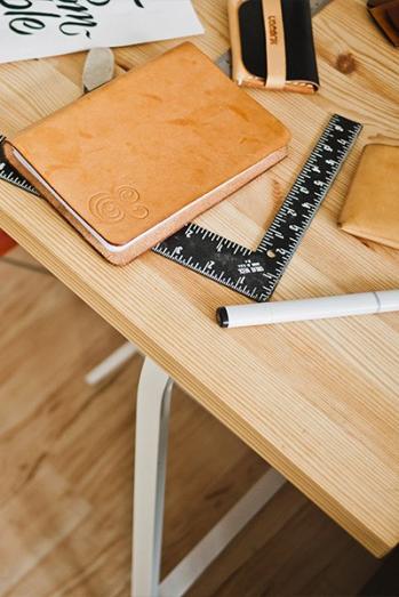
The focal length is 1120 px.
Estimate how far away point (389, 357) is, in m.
1.004
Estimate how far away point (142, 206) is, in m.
1.019
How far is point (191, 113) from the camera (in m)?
1.080
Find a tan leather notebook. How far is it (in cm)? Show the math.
Position in the image: (148, 151)
Endpoints: (38, 187), (266, 112)
Size in the image = √((266 - 38)² + (187 - 112)²) = 240 px
Actual size ≈ 22.6 cm
Depth = focal length × actual size / size in the image = 1120 × 22.6 / 240 = 105.5 cm
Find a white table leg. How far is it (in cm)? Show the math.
Position in the image: (150, 477)
Endpoints: (145, 596), (154, 365)
Size in the image = √((154 - 145)² + (596 - 365)²) = 231 px
Actual size ≈ 25.5 cm
Depth = focal length × actual size / size in the image = 1120 × 25.5 / 231 = 123.6 cm
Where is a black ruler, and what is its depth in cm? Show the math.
Position in the image: (279, 233)
Endpoints: (208, 276), (361, 128)
Size in the image = √((361 - 208)² + (276 - 128)²) = 213 px
Actual size ≈ 20.0 cm
Depth = focal length × actual size / size in the image = 1120 × 20.0 / 213 = 105.2 cm
